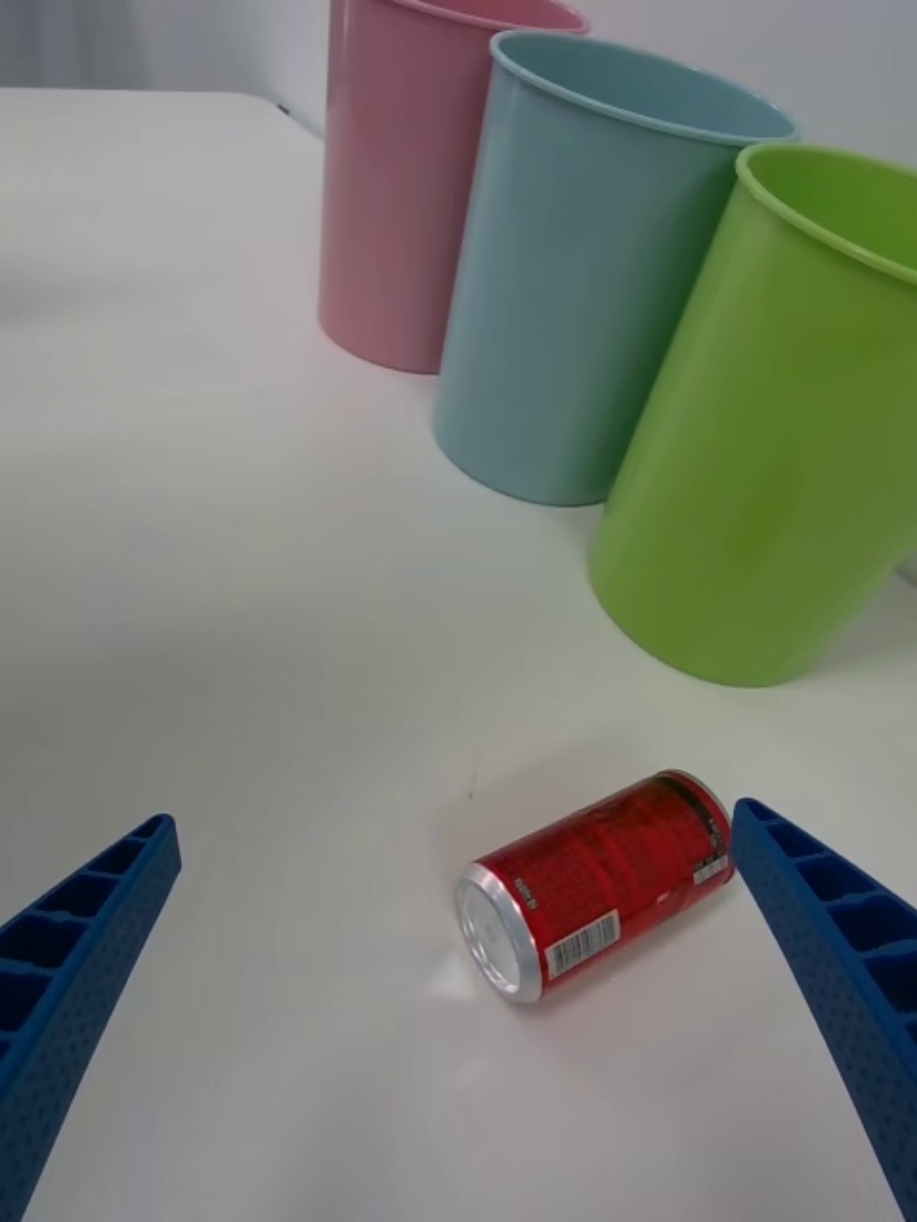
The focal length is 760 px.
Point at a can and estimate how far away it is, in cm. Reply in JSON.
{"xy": [535, 913], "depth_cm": 25.7}
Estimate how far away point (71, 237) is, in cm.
60.5
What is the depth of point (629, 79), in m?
0.443
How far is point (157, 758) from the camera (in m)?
0.324
